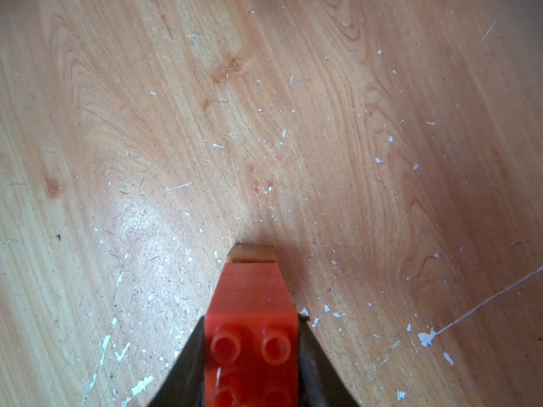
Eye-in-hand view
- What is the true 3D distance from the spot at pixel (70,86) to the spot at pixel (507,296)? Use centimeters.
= 39.5
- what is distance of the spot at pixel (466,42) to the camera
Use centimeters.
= 19.1
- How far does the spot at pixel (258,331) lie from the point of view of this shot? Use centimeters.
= 7.4
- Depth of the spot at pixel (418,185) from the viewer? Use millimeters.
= 189
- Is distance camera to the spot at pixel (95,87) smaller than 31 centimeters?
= yes
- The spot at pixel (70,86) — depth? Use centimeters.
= 19.1
